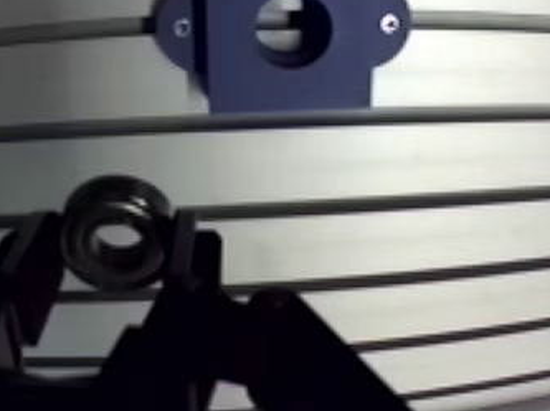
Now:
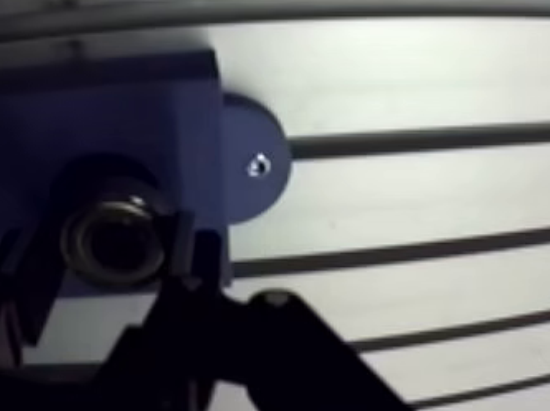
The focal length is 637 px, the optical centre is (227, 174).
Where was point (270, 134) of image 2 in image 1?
[397, 5]
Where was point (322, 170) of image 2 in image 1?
[429, 36]
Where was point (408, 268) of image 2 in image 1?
[486, 127]
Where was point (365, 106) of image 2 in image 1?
out of view
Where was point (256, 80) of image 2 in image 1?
out of view
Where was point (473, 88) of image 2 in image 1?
out of view
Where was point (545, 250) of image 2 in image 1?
out of view
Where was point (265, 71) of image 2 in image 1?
out of view
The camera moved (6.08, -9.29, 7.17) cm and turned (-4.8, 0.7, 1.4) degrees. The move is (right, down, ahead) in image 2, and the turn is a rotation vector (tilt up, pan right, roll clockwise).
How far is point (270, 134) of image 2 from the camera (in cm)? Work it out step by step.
Match in image 1: (397, 5)
Lens distortion: too large to triangulate
Depth by eye ≈ 20.2 cm
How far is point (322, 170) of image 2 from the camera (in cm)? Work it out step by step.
Match in image 1: (429, 36)
Lens distortion: too large to triangulate
Depth by eye ≈ 22.0 cm
